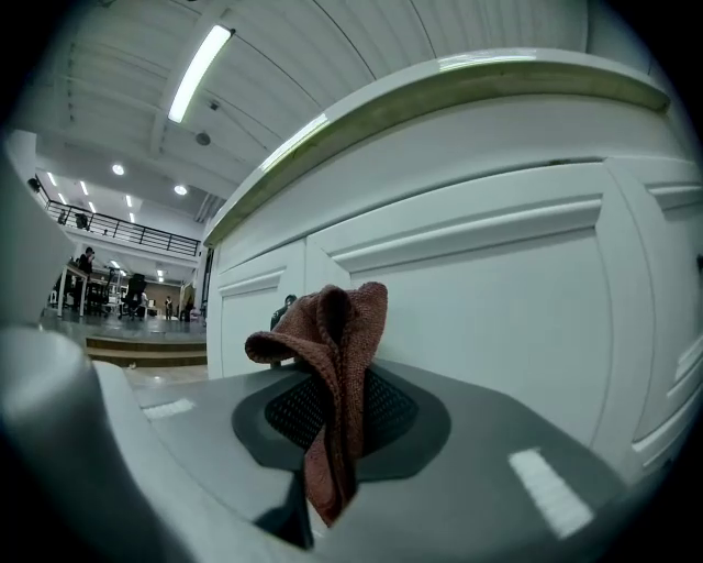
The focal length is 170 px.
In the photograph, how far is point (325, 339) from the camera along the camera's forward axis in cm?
8.8

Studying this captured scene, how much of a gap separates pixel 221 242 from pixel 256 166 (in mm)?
2906

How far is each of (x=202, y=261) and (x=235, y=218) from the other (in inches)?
281.11

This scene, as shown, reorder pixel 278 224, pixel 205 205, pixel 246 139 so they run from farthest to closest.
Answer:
pixel 205 205
pixel 246 139
pixel 278 224

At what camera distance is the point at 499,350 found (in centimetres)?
7.4

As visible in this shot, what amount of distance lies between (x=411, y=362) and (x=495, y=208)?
0.381ft

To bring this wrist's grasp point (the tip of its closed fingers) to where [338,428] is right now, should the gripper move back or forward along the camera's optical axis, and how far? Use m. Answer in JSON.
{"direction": "back", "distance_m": 0.025}

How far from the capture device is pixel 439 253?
103mm

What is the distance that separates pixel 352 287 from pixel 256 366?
0.183 metres

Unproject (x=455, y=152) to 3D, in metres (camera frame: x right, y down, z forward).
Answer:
(0.083, -0.098, 0.101)

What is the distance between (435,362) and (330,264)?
11.2cm

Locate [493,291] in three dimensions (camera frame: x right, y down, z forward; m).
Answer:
(0.087, 0.010, 0.083)

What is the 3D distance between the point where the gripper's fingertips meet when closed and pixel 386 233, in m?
0.093

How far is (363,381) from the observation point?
8.7 cm

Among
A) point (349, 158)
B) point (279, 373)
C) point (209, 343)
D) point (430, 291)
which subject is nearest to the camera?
point (279, 373)

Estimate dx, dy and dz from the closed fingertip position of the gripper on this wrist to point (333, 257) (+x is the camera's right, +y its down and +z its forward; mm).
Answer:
(-8, -69, 40)

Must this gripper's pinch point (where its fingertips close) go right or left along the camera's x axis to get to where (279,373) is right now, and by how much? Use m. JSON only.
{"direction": "left", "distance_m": 0.029}

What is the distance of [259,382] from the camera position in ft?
0.199

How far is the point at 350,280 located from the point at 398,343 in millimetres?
61

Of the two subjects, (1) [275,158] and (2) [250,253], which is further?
(2) [250,253]

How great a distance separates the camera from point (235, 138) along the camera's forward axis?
1.649 meters

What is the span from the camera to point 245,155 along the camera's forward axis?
2003mm

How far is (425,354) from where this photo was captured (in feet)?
0.320

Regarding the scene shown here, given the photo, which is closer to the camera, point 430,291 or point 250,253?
point 430,291

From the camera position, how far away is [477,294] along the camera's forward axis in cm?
8.8

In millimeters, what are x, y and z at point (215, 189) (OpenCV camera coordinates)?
(-2417, -1550, 2298)

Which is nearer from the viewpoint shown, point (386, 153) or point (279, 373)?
point (279, 373)
